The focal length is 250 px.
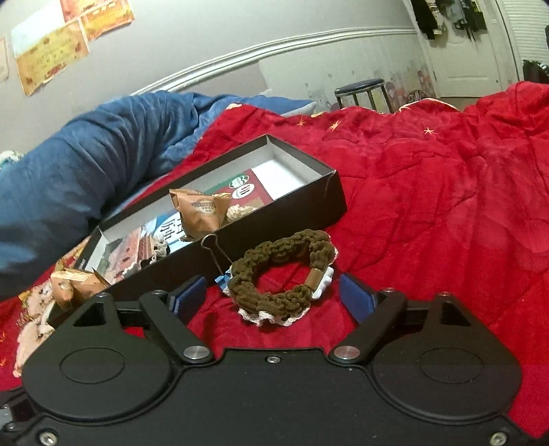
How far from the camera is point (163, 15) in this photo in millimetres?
907

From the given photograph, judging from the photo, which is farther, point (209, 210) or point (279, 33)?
point (279, 33)

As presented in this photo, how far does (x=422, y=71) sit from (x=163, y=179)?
277.5cm

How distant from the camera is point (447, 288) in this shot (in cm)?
10.5

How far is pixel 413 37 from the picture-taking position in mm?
1915

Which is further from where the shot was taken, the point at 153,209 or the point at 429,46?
the point at 429,46

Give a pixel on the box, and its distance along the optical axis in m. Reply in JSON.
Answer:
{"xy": [323, 202], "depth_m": 0.195}

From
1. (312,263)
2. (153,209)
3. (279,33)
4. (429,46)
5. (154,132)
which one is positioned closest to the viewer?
(312,263)

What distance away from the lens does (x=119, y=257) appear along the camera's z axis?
0.305m

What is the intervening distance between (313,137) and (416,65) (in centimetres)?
255.5

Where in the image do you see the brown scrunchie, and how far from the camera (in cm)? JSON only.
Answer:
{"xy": [285, 274], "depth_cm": 17.0}

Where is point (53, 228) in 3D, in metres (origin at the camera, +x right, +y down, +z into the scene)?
(-0.515, 0.029, 0.433)

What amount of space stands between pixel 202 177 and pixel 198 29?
114.4cm

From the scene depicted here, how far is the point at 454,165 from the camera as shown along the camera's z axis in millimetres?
190

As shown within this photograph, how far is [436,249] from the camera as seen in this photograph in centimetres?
13.0

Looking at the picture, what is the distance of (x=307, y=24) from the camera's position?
131.8cm

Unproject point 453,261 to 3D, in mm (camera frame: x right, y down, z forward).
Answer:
(100, 25, 114)

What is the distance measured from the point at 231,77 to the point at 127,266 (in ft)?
3.916

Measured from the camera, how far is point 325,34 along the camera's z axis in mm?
1394
